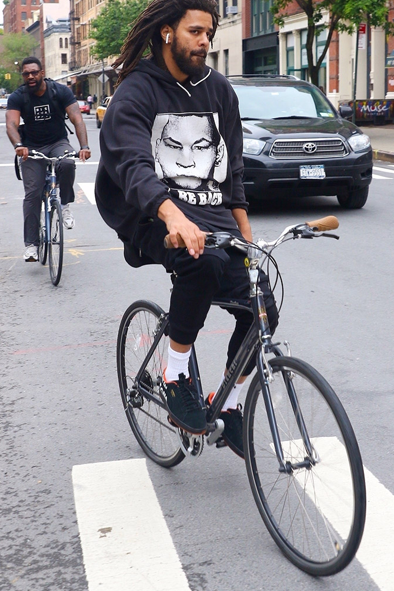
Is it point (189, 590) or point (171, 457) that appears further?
point (171, 457)

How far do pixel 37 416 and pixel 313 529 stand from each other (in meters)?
2.08

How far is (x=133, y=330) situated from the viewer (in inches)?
160

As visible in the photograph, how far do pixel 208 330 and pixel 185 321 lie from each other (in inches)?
113

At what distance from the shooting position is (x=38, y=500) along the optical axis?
359 centimetres

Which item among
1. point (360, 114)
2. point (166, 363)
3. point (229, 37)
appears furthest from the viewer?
point (229, 37)

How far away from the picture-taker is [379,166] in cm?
1884

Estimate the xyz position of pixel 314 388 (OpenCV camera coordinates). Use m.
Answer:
(0.36, 0.28, 2.75)

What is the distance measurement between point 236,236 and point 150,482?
1.15 meters

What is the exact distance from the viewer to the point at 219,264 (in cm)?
303

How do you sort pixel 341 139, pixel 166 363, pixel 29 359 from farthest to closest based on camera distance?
pixel 341 139 > pixel 29 359 > pixel 166 363

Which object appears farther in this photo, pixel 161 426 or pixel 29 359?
pixel 29 359

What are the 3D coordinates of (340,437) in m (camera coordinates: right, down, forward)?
(0.43, 0.42, 2.67)

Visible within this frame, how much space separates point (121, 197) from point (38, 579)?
55.2 inches

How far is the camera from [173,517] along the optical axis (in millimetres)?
3384

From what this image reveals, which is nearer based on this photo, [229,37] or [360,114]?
[360,114]

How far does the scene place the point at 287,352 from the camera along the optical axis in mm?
3025

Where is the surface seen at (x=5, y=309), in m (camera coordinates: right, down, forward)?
(-1.50, 0.11, 7.00)

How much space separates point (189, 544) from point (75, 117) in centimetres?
567

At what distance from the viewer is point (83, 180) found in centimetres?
1666

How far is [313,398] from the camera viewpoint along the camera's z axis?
2.79 meters

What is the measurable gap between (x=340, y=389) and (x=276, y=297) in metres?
1.97

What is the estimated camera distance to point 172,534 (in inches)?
127
